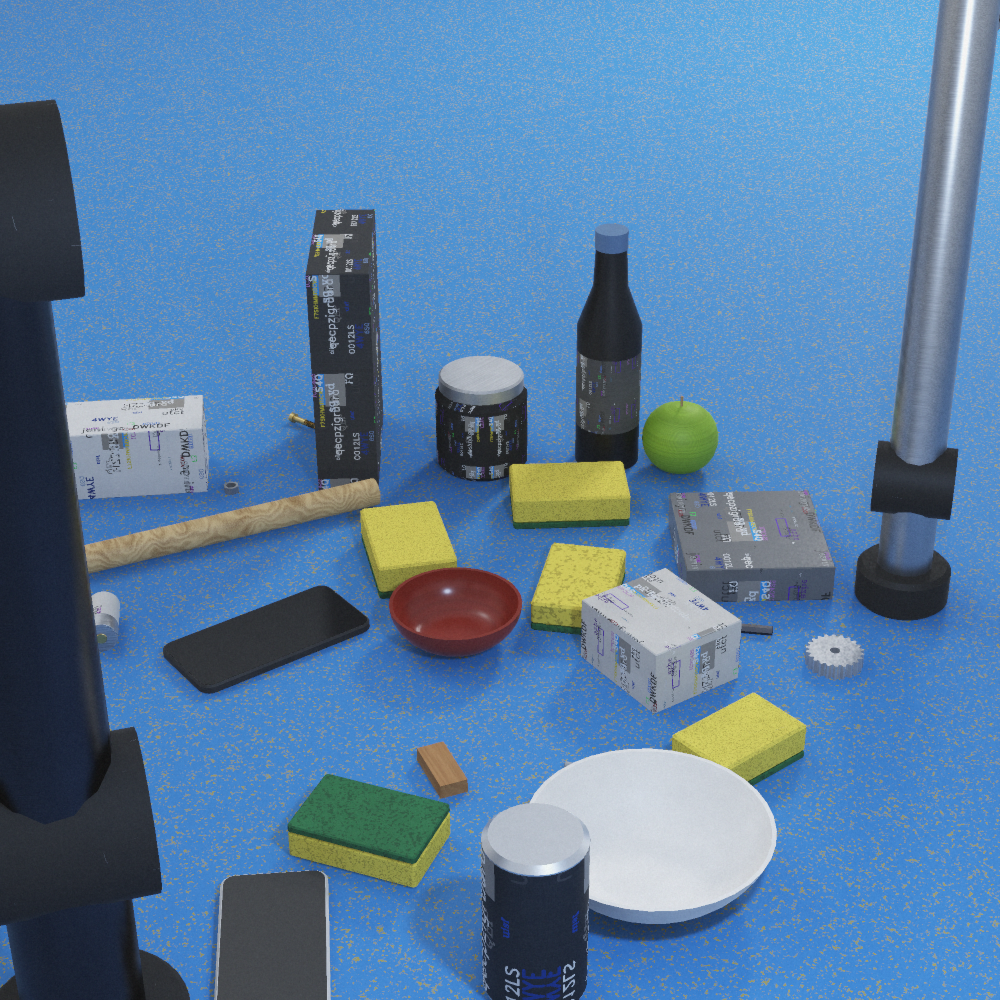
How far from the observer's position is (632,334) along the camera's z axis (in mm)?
1722

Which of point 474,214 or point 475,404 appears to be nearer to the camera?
point 475,404

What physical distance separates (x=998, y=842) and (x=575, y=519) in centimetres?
51.4

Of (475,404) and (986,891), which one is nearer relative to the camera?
(986,891)

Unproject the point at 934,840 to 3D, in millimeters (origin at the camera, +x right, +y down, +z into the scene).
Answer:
(303, 237, 1323)

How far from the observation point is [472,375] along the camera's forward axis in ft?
5.747

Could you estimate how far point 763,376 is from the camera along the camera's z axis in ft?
6.427

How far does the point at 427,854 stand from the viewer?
129.1 centimetres

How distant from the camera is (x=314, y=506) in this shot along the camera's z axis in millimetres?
1694

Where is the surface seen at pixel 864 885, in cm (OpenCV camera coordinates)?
(24.6, 26.0, 128.4)

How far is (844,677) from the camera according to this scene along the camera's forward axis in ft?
4.890

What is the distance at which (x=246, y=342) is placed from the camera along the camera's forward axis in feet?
6.688

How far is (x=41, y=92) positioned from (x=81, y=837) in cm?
198.4

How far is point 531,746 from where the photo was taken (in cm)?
141.9

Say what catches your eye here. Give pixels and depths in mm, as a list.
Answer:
- box (751,545): 1605 mm
- can (535,904): 1129 mm

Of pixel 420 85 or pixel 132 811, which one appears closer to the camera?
pixel 132 811

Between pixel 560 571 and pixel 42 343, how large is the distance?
731mm

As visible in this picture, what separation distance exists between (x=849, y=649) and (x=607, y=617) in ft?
0.652
